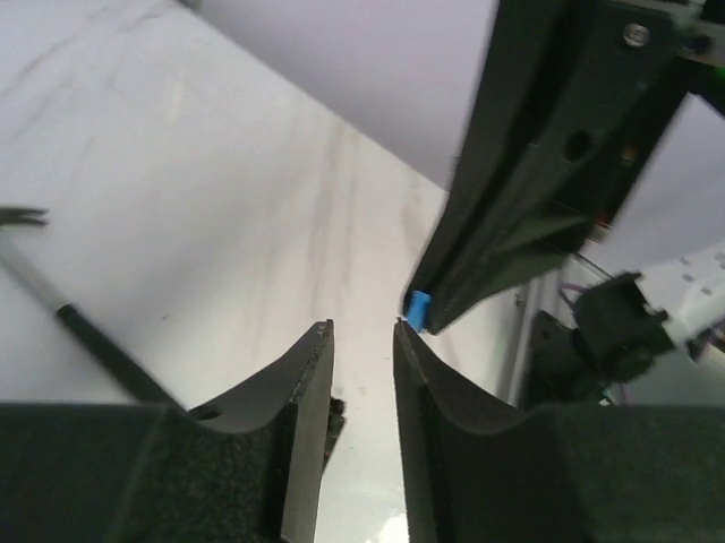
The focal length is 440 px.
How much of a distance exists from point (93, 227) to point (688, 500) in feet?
1.43

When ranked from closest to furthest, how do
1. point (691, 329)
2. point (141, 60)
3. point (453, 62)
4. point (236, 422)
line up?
1. point (236, 422)
2. point (691, 329)
3. point (141, 60)
4. point (453, 62)

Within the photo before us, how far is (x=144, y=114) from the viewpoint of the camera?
0.50 m

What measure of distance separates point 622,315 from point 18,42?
0.69 metres

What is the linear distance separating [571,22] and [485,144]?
0.150 ft

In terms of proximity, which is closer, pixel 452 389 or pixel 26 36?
pixel 452 389

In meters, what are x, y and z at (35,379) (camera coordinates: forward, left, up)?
(0.289, 0.216, -0.070)

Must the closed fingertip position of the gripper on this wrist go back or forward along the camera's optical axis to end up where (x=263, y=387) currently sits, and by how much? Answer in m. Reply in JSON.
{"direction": "back", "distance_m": 0.061}

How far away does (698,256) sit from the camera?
1.304 feet

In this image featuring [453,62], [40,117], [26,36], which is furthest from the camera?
[453,62]

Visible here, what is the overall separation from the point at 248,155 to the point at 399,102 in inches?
11.21

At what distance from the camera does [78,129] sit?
1.448ft

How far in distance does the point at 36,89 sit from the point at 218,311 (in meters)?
0.31

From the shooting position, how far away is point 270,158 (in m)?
0.55

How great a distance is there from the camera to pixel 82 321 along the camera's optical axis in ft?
1.02

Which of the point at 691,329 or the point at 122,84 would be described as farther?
the point at 122,84

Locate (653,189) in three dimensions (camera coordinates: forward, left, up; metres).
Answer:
(0.651, -0.431, 0.125)

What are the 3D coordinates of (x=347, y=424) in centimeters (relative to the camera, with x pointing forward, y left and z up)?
(36.9, 1.3, -12.6)

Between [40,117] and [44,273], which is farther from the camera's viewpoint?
[40,117]

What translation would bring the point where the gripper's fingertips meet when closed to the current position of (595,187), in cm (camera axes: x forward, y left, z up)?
(2.1, -9.6, 5.1)

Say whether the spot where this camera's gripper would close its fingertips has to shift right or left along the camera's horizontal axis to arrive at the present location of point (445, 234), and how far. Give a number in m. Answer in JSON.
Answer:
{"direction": "right", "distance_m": 0.037}

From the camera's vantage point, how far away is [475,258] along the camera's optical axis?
158 millimetres

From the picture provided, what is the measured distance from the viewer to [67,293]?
0.33 m

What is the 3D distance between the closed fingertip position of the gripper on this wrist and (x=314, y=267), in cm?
32.0

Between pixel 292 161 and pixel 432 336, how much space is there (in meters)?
0.28

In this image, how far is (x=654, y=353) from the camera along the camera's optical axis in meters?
0.40

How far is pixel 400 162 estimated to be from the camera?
0.69m
